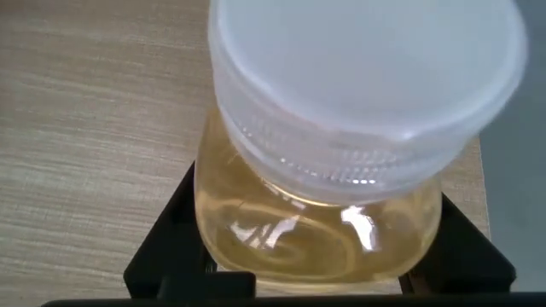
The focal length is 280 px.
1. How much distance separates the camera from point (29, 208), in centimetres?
Estimated at 19.8 centimetres.
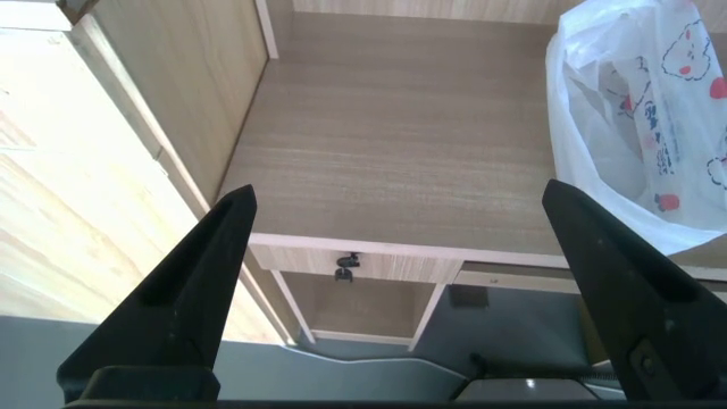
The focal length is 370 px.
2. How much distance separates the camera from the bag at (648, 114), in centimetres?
Estimated at 48.1 centimetres.
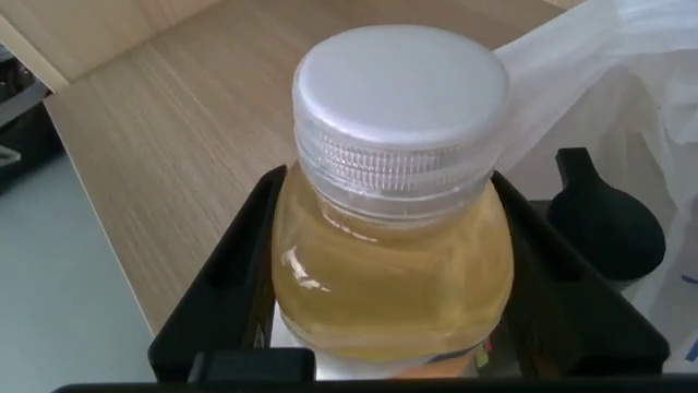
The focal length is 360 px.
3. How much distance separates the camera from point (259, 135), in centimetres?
Estimated at 32.4 centimetres.
